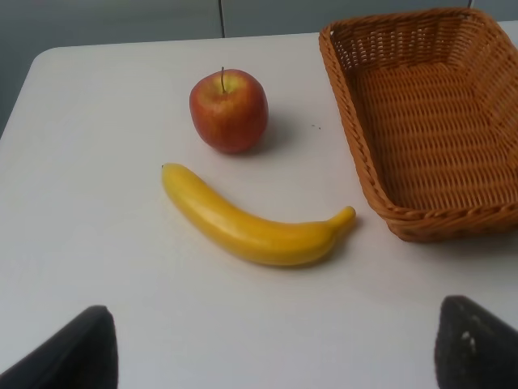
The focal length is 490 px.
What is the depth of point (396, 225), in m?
0.389
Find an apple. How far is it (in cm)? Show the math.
Location: (229, 110)
Edges: (210, 75), (251, 148)
Apparent size = √((251 − 210)² + (148 − 75)²) = 84 px
Physical size ≈ 8.4 cm
Depth = focal length × physical size ÷ apparent size = 490 × 8.4 ÷ 84 = 49.0 cm
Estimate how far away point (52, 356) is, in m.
0.094
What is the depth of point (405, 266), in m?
0.428
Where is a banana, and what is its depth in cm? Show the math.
Location: (252, 223)
Edges: (173, 203), (335, 243)
Apparent size = √((335 − 173)² + (243 − 203)²) = 167 px
Physical size ≈ 15.4 cm
Depth = focal length × physical size ÷ apparent size = 490 × 15.4 ÷ 167 = 45.2 cm
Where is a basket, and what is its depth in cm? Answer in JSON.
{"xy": [350, 121], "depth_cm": 45.3}
